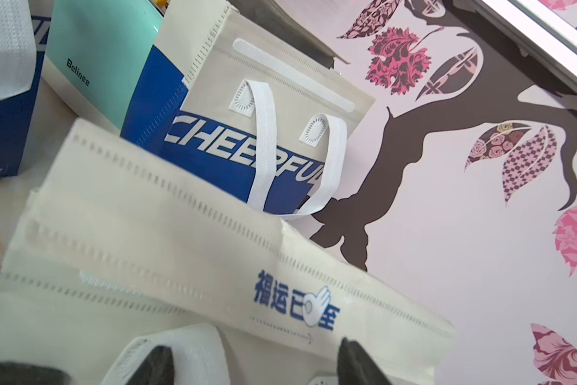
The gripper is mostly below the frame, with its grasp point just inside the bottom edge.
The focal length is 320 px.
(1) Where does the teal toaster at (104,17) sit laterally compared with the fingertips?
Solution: left by 18.8 centimeters
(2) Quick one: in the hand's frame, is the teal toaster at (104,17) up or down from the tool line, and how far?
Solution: up by 7.2 centimeters
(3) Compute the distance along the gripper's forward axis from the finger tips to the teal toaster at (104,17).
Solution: 37.1 centimeters
